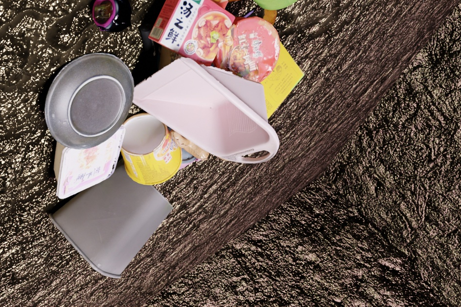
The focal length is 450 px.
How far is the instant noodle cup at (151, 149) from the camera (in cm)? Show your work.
Edge pixels: (147, 113), (148, 185)
Real size across the view ≈ 15.9 cm
Size in the image = √((148 - 147)² + (185 - 113)²) = 72 px
Depth = focal length · real size / size in the image = 450 · 15.9 / 72 = 99.4 cm
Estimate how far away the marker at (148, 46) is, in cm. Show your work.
Edge pixels: (145, 23), (155, 71)
Real size across the view ≈ 8.9 cm
Size in the image = √((155 - 145)² + (71 - 23)²) = 49 px
Depth = focal length · real size / size in the image = 450 · 8.9 / 49 = 81.7 cm
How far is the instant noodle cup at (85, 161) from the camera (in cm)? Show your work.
Edge pixels: (122, 125), (58, 197)
Real size across the view ≈ 19.4 cm
Size in the image = √((122 - 58)² + (197 - 125)²) = 96 px
Depth = focal length · real size / size in the image = 450 · 19.4 / 96 = 90.9 cm
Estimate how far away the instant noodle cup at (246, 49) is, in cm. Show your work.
Edge pixels: (262, 18), (238, 76)
Real size across the view ≈ 12.5 cm
Size in the image = √((262 - 238)² + (76 - 18)²) = 63 px
Depth = focal length · real size / size in the image = 450 · 12.5 / 63 = 89.3 cm
